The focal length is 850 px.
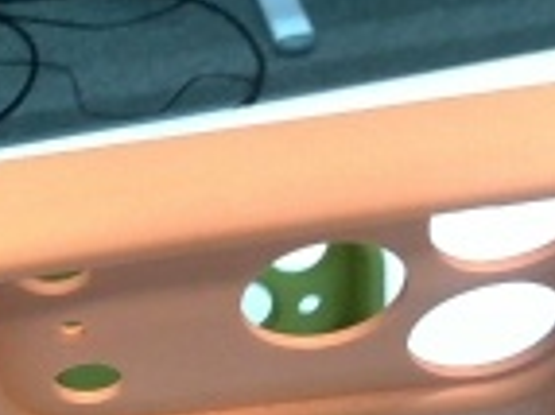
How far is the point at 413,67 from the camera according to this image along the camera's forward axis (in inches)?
57.13

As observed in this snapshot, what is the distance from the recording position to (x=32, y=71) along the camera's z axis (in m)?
1.459

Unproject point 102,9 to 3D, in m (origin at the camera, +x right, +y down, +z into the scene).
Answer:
(-0.334, -0.377, 1.566)

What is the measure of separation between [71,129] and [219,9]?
1.265 feet

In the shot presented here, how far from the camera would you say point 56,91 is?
143.1cm

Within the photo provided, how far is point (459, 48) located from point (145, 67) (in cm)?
54.7

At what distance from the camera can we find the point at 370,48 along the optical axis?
148.1 centimetres

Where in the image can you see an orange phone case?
[312, 347]

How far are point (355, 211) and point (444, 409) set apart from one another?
3.6 centimetres

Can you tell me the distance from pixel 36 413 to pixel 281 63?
140.1 centimetres

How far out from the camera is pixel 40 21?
1.545 meters

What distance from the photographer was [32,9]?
1566 mm

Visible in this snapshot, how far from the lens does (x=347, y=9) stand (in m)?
1.548

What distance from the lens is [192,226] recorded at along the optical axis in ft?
0.198

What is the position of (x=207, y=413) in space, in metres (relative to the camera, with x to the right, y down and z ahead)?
(-0.007, 0.021, 0.086)
